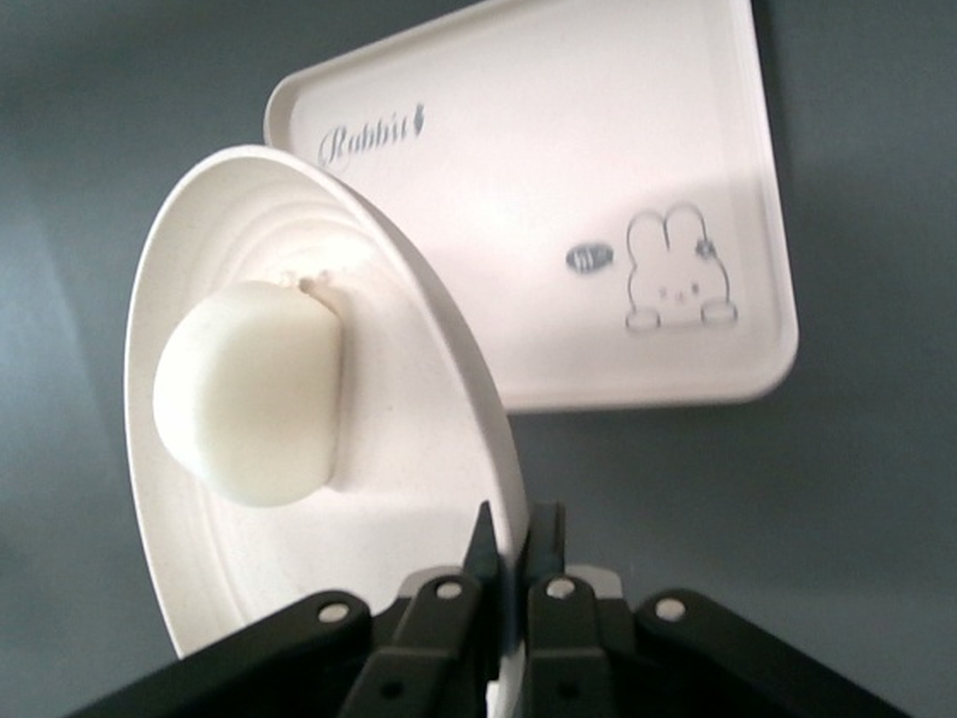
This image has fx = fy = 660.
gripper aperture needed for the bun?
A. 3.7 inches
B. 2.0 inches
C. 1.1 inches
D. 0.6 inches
B.
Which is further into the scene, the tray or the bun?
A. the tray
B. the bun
A.
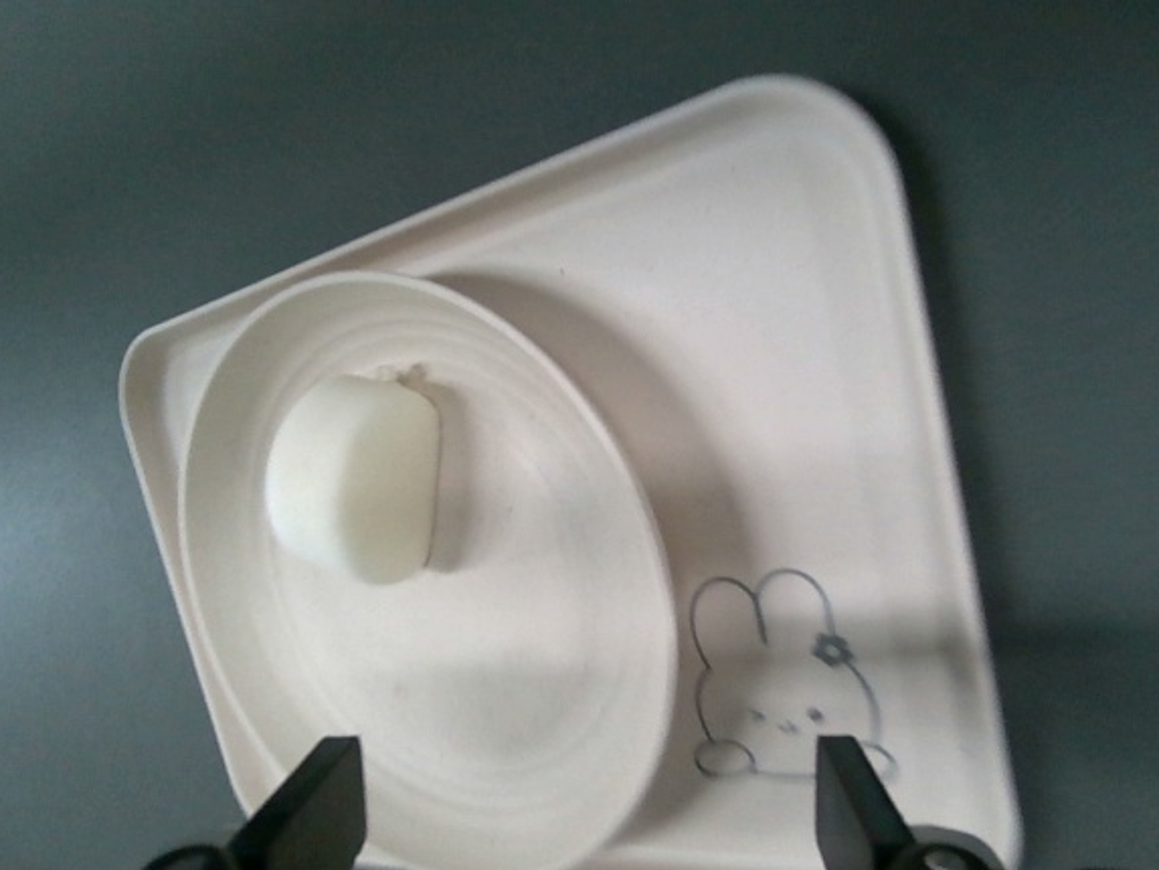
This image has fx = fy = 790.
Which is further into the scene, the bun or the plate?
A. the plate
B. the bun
A.
